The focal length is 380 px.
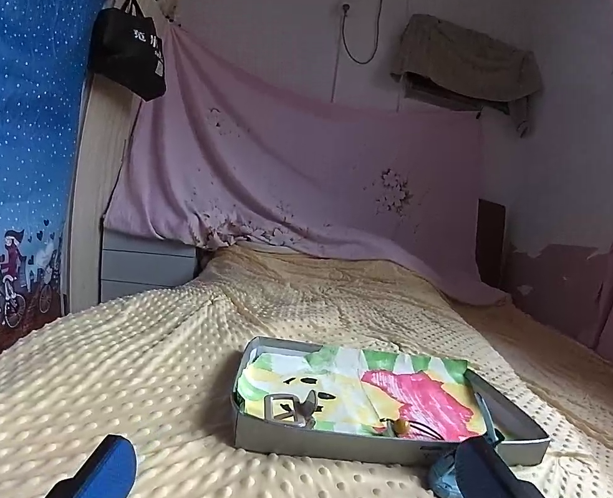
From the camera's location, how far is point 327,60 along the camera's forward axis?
188.4 centimetres

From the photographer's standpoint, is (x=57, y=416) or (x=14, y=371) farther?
(x=14, y=371)

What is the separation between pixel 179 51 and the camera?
1.751 metres

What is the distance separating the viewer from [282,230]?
5.102ft

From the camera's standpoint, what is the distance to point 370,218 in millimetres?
1832

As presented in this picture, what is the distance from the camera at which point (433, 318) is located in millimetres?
995

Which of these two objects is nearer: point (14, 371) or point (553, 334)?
point (14, 371)

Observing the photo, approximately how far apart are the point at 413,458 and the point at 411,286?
111.1 cm

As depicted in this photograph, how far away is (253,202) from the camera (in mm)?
1617

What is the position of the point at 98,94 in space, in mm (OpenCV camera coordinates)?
(-774, -637, 1248)

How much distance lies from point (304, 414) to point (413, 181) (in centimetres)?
171.4

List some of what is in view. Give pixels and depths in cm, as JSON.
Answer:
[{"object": "buckle", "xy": [287, 408], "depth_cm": 34.8}, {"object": "dotted yellow bedspread", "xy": [115, 394], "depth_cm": 33.3}]

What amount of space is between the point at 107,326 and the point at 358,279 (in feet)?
3.247

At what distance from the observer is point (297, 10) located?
1.861m

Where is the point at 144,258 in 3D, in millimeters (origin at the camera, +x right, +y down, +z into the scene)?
(-646, 19, 1449)

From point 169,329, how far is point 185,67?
5.408ft

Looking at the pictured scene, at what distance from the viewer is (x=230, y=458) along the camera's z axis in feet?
0.928

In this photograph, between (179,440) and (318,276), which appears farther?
(318,276)
